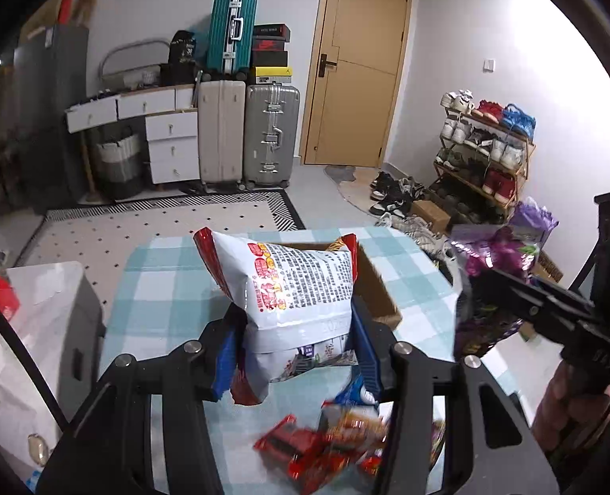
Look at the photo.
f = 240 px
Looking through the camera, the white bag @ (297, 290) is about 0.10 m away.
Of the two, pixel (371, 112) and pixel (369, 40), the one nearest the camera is pixel (369, 40).
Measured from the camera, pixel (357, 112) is 2.15 m away.
